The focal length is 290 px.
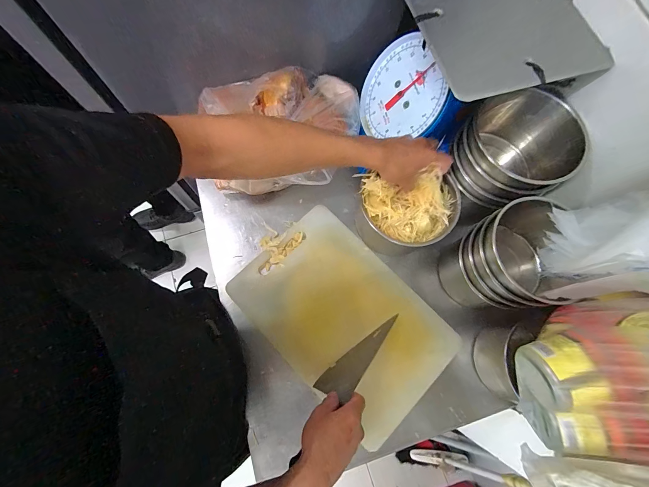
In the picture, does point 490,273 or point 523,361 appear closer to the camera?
point 523,361

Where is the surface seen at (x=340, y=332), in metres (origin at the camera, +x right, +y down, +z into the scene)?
(0.030, 0.166, 0.534)

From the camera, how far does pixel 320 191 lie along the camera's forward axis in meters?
0.619

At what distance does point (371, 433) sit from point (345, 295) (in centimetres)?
23.3

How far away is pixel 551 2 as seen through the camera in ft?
1.373

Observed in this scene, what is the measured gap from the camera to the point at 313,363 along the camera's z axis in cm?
52.3

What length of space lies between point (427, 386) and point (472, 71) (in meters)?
0.510

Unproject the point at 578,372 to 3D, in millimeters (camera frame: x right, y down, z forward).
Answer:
(239, 121, 271)

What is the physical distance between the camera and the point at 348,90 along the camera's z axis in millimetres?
592

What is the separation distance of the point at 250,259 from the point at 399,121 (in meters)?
0.402

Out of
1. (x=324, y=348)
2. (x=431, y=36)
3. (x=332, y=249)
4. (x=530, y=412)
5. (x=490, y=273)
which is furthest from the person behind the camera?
(x=332, y=249)

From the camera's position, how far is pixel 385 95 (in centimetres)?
58.9

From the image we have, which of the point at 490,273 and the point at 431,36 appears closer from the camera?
the point at 431,36

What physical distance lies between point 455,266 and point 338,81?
0.451 m

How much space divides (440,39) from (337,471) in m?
0.584

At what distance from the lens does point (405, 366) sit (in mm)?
519

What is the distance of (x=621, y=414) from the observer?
0.845 ft

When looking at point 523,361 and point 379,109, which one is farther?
point 379,109

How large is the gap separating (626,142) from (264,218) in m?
0.600

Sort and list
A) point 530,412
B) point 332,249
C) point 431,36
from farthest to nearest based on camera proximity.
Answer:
point 332,249 → point 431,36 → point 530,412

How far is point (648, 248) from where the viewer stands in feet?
0.832

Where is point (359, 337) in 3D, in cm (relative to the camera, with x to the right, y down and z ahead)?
(6.4, 17.2, 52.8)

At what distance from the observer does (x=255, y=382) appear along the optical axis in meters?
0.517
